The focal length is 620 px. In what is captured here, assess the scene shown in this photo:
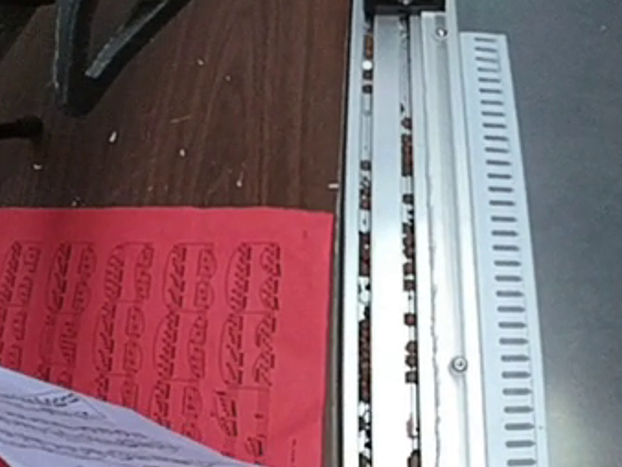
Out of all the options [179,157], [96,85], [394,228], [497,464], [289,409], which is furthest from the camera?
[179,157]

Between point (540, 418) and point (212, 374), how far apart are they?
21.1 centimetres

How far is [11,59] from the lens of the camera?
1.753 feet

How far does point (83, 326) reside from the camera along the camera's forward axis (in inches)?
16.28

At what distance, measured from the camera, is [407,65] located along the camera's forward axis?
489mm

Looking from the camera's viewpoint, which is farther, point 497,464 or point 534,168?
point 534,168

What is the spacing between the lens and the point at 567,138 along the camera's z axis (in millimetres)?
437

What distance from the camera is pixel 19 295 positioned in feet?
1.409

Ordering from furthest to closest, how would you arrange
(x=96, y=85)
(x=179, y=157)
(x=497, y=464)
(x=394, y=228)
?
(x=179, y=157), (x=394, y=228), (x=497, y=464), (x=96, y=85)

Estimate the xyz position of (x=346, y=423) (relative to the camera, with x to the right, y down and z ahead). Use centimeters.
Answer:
(2.0, 11.7, 36.9)

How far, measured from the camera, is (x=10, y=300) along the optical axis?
42.9 centimetres

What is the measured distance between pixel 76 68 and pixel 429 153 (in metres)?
0.284

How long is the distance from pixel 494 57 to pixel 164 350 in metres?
0.337

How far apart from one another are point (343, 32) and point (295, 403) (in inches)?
11.99

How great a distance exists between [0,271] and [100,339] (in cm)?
10.9

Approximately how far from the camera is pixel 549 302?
15.16 inches

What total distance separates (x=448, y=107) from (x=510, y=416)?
0.234m

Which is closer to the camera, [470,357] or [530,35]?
[470,357]

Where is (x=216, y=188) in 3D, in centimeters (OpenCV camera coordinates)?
(-6.9, -3.3, 44.9)

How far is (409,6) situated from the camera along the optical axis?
0.496 meters

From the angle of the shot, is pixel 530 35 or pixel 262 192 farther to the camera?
pixel 530 35

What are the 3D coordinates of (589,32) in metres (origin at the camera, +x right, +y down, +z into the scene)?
(0.236, -0.181, 0.482)

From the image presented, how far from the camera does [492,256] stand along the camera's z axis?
403mm
